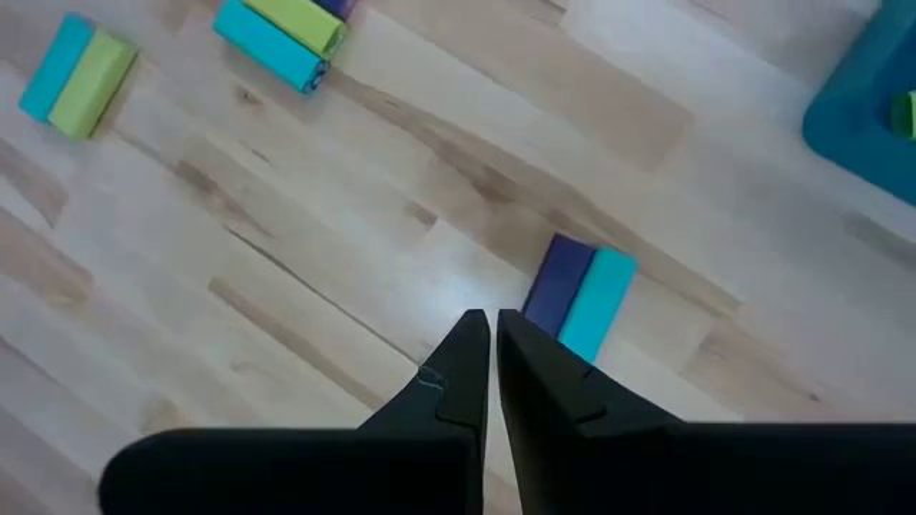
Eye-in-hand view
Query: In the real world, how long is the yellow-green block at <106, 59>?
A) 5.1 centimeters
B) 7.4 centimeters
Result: B
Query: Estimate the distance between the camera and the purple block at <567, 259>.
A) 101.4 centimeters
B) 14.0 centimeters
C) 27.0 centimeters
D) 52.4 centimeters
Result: C
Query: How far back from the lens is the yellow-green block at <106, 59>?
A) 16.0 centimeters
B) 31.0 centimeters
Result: B
